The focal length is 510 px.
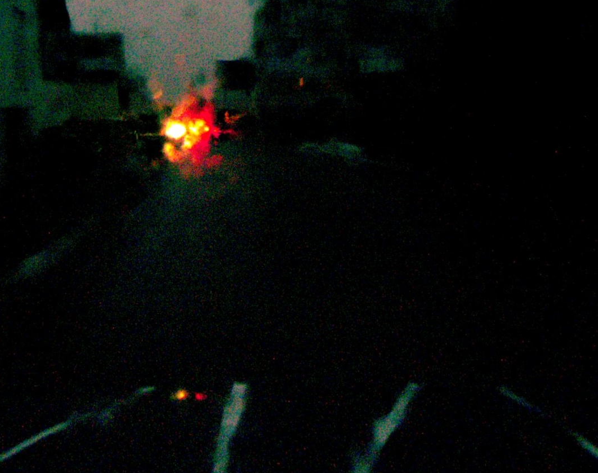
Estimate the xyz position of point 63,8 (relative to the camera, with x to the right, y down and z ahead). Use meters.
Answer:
(-11.28, -10.71, 22.12)

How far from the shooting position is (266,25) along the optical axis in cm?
4094

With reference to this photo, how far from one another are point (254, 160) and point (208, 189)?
28.9ft

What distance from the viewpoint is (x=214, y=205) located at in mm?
10378

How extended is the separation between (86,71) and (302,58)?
19664mm

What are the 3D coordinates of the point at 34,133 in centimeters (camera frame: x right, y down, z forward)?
(-858, -318, 1564)

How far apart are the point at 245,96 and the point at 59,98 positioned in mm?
47016

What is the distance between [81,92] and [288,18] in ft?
66.7

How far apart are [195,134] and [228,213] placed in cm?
4620

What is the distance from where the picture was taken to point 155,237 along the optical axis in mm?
7832

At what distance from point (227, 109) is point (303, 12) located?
27317 mm

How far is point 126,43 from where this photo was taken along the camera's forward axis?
47.6 metres

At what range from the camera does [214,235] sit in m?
7.85

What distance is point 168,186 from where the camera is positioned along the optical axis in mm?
13477

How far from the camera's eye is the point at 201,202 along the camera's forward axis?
10.9m

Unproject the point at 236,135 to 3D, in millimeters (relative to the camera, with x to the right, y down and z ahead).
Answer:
(-4875, -7818, 39729)

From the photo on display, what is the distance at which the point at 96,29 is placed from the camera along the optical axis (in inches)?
1861

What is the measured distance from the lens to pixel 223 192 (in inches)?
481
